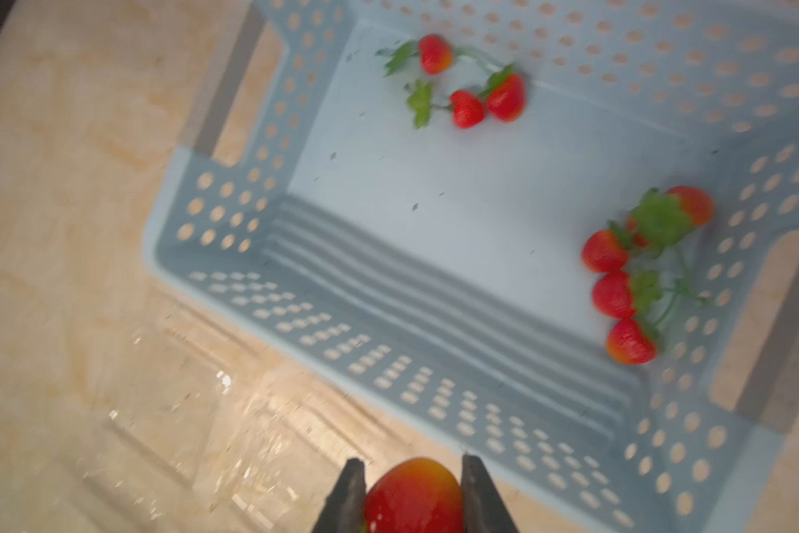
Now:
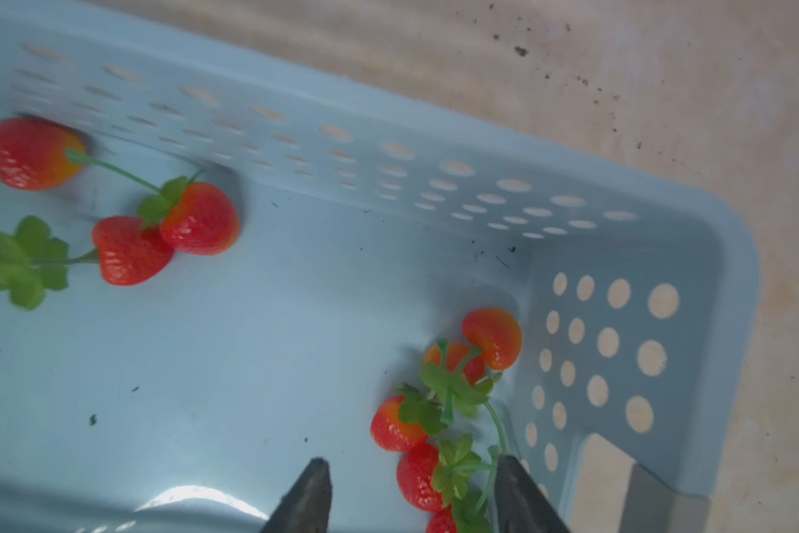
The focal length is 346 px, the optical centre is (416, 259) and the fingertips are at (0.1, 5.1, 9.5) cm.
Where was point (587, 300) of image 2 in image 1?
[785, 160]
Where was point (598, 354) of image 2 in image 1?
[792, 184]
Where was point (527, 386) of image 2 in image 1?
[715, 246]
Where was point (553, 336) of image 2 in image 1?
[746, 200]
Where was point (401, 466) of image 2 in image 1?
[597, 285]
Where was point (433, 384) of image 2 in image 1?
[639, 223]
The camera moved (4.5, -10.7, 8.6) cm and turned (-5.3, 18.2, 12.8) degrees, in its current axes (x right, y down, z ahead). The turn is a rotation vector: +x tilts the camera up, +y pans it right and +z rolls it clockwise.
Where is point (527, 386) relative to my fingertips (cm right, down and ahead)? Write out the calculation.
In image 1: (715, 246)
Lens distortion: small
Corrected for the turn = (715, 246) rotated by (5.3, -18.2, -12.8) degrees = (552, 175)
Disparity in y = 175 - 386 = -211 px
Pixels from centre = 175 - 259 = -84 px
Depth = (focal length · move down - pixels from centre · move ahead) / disparity = (346 · (-10.7) - (-84) · 8.6) / (-211) = (-3702.2 - (-722.4)) / (-211) = -2979.8 / (-211) = 14.1 cm
Right of the camera ≈ 4.5 cm
Down from the camera ≈ 4.8 cm
From the fingertips = (right, down, depth) - fingertips = (4.5, 4.8, 14.1) - (0.1, 5.1, 9.5) = (4.4, -0.3, 4.6) cm
Between the fingers? no
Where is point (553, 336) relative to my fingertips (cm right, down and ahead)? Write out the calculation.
In image 1: (746, 200)
Lens distortion: small
Corrected for the turn = (746, 200) rotated by (5.3, -18.2, -12.8) degrees = (567, 133)
Disparity in y = 133 - 336 = -203 px
Pixels from centre = 133 - 259 = -126 px
Depth = (focal length · move down - pixels from centre · move ahead) / disparity = (346 · (-10.7) - (-126) · 8.6) / (-203) = (-3702.2 - (-1083.6)) / (-203) = -2618.6 / (-203) = 12.9 cm
Right of the camera ≈ 5.1 cm
Down from the camera ≈ 2.7 cm
From the fingertips = (right, down, depth) - fingertips = (5.1, 2.7, 12.9) - (0.1, 5.1, 9.5) = (5.0, -2.4, 3.4) cm
Between the fingers? no
